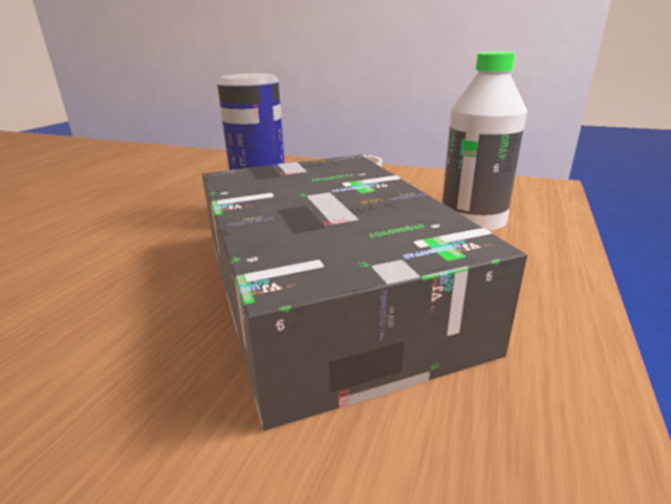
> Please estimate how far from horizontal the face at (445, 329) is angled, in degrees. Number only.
90
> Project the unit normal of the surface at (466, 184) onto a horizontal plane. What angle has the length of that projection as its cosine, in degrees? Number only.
0
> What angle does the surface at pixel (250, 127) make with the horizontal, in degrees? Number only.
90
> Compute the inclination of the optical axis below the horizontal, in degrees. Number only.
28
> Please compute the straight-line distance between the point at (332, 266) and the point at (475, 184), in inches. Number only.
9
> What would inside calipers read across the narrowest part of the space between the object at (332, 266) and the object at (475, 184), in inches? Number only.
3
